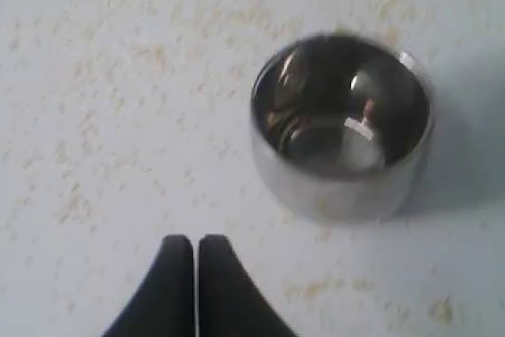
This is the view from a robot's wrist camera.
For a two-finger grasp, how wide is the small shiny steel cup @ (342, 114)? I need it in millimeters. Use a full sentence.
A gripper closing on the small shiny steel cup @ (342, 114) needs an opening of about 64 mm.
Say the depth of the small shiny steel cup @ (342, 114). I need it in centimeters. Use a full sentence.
From where the picture was taken, the small shiny steel cup @ (342, 114) is about 25.7 cm away.
